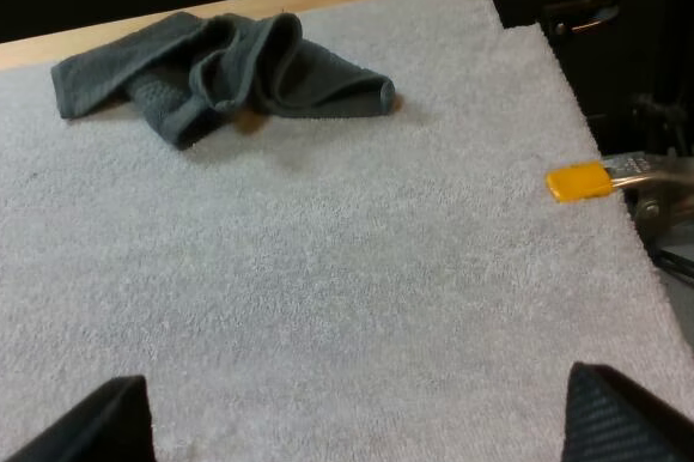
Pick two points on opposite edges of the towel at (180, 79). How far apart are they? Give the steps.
True size ≈ 22.8 cm
Edge pixels: (58, 100), (334, 55)
Size in the image = √((334 - 58)² + (100 - 55)²) = 280 px
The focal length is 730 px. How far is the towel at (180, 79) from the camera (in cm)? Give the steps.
Distance = focal length × true size / size in the image = 730 × 22.8 / 280 = 59.4 cm
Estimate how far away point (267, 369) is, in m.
0.40
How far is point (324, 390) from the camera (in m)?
0.39
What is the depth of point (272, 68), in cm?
54.5
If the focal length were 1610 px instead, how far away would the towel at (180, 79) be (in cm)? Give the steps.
Distance = focal length × true size / size in the image = 1610 × 22.8 / 280 = 131.1 cm
